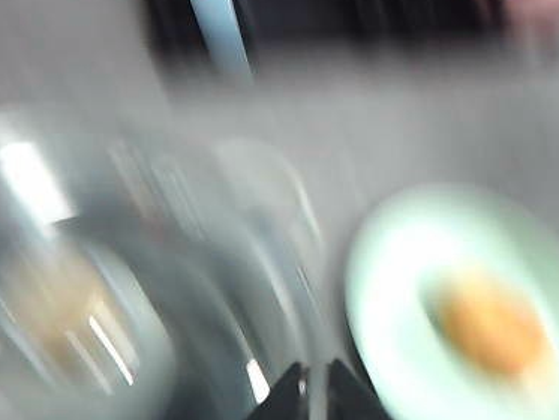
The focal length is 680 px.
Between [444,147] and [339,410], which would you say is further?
[444,147]

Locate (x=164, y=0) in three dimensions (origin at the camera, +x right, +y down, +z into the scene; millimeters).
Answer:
(-95, -174, 578)

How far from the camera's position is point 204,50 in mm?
585

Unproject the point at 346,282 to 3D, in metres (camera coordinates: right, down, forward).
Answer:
(0.054, 0.059, 0.544)

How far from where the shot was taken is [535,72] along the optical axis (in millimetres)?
706

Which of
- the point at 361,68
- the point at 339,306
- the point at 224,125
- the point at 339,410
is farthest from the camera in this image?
the point at 361,68

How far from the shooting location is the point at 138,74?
63.2cm

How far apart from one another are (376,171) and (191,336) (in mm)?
242

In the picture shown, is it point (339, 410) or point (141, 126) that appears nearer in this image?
point (339, 410)

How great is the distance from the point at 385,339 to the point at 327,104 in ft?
0.777

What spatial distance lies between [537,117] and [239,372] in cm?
41.5

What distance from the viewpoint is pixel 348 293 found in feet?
1.766

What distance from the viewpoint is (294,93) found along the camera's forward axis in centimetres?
64.3

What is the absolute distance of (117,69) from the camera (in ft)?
2.071

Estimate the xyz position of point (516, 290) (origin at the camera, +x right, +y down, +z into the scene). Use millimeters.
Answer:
(199, 68, 560)

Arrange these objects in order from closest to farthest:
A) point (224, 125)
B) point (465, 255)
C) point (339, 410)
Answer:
point (339, 410)
point (465, 255)
point (224, 125)

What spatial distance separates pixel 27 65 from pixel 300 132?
9.70 inches

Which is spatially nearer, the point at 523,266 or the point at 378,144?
the point at 523,266

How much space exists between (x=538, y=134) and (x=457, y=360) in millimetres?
267

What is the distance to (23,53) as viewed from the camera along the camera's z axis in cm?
62.7

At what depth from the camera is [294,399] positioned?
0.109m

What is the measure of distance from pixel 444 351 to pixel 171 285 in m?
0.216

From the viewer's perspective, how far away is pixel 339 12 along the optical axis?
0.695m
